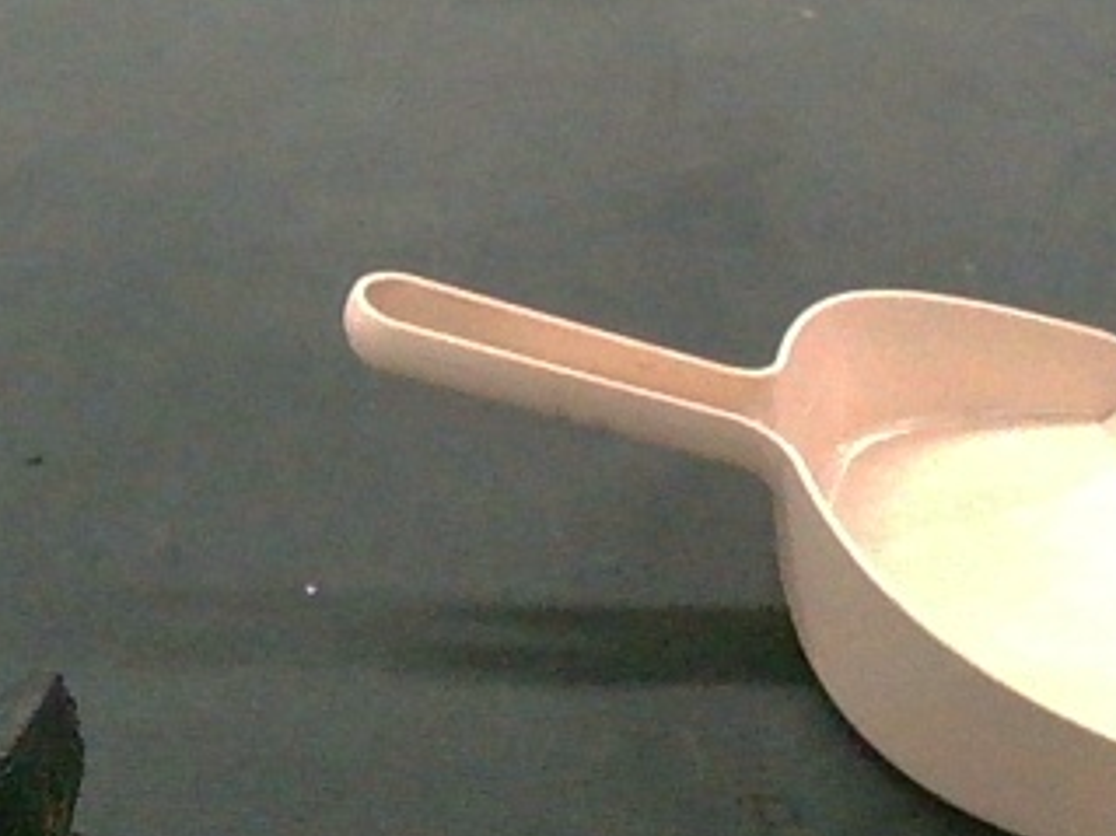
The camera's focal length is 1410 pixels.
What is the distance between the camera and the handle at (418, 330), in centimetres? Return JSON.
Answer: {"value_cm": 37}
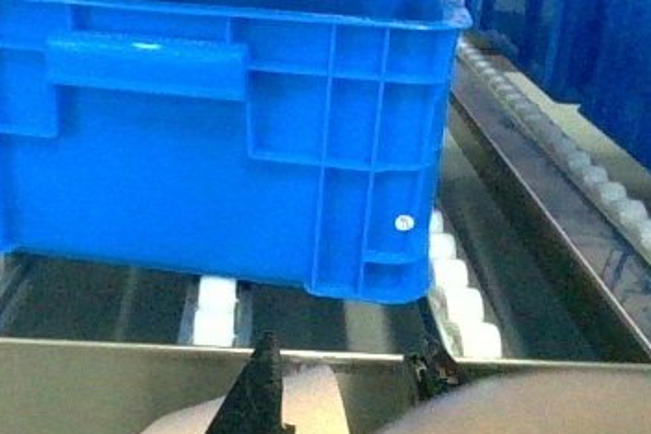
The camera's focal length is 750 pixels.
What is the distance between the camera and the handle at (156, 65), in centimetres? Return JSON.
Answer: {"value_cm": 36}
